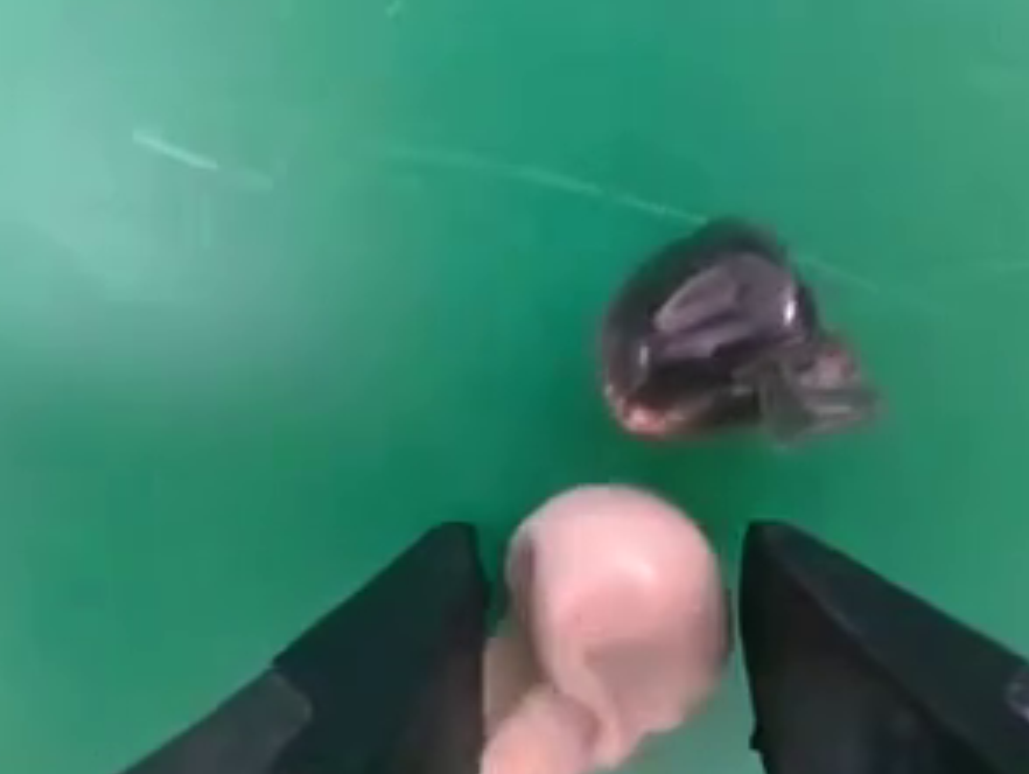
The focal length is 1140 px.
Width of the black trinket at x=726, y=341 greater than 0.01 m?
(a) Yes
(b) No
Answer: a
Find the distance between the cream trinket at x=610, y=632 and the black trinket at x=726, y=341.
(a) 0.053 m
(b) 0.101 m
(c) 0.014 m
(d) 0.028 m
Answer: d
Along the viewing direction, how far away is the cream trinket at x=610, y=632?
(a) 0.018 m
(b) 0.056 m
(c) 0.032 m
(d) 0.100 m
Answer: d
